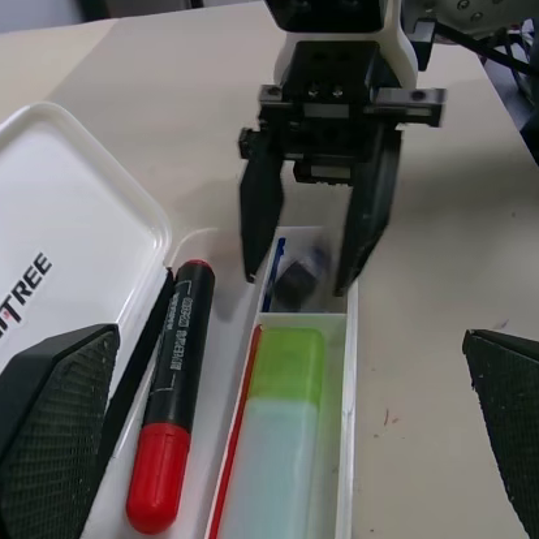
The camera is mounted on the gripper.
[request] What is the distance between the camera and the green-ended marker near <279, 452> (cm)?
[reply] 16.9 cm
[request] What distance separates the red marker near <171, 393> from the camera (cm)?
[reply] 17.4 cm
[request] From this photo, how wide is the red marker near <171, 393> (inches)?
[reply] 0.6 in
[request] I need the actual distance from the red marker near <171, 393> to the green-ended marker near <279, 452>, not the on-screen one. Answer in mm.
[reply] 41 mm
